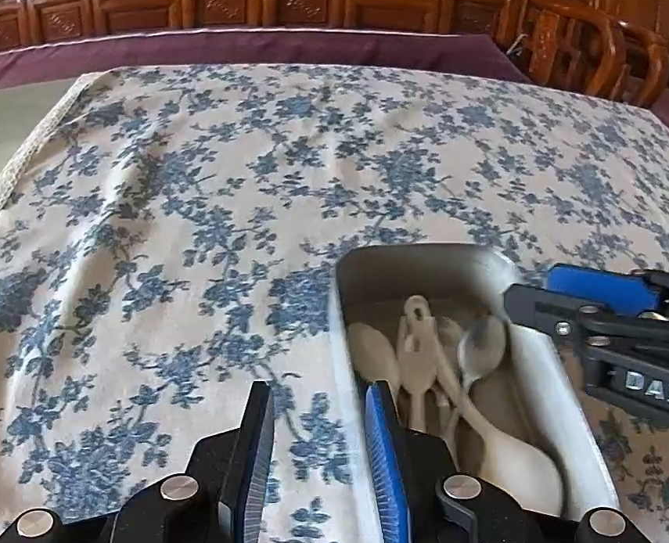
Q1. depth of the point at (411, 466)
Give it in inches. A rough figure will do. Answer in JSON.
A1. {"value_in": 4}

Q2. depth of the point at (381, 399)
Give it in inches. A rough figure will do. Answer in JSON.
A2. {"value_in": 4}

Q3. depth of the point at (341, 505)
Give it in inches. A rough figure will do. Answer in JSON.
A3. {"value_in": 9}

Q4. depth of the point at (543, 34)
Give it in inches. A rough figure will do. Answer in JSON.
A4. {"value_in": 39}

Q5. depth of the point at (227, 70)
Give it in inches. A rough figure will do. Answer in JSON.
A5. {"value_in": 25}

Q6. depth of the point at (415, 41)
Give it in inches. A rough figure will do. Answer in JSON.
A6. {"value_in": 44}

